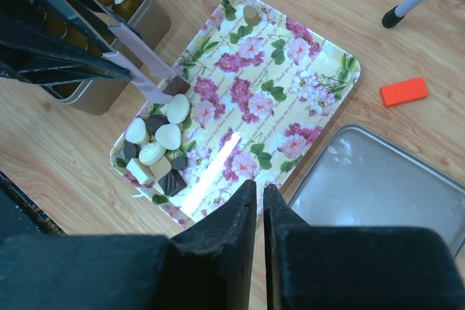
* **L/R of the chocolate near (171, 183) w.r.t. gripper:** left
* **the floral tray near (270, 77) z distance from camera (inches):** 14.3
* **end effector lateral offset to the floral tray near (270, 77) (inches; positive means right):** 0.2
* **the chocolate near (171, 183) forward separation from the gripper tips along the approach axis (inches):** 4.4
